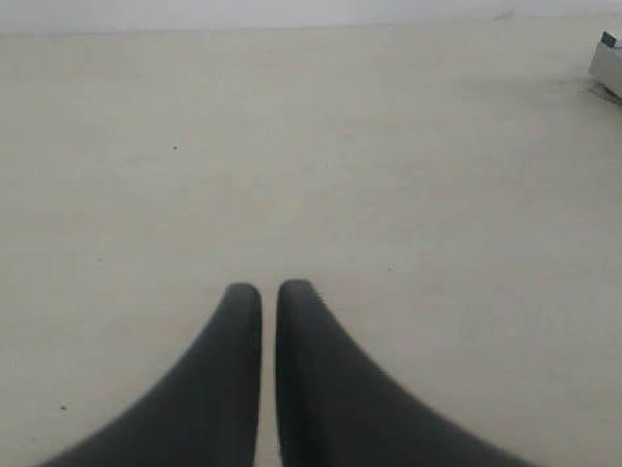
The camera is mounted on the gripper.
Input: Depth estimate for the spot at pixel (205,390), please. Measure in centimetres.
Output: 7.8 cm
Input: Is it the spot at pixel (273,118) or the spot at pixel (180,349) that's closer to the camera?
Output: the spot at pixel (180,349)
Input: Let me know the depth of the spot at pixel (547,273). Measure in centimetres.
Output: 38.7 cm
